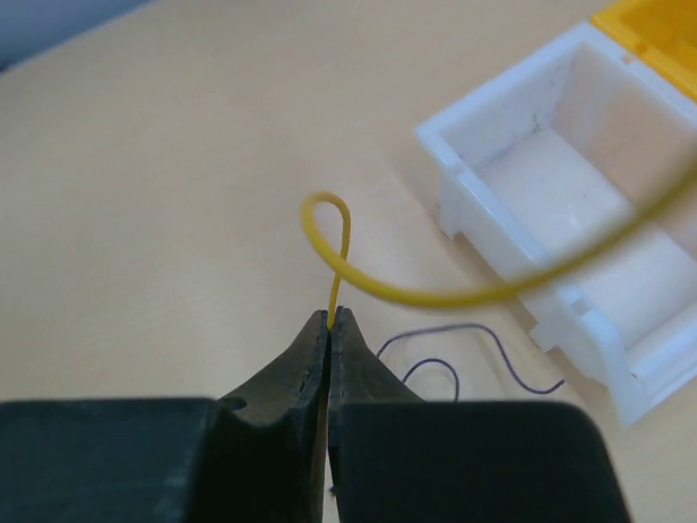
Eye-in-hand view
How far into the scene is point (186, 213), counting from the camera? 34.2 centimeters
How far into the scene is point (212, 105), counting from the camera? 37.7 centimeters
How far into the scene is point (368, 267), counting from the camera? 30.0 centimeters
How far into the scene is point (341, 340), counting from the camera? 11.1 centimeters
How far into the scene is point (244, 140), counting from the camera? 35.7 centimeters
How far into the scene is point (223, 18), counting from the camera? 41.5 centimeters
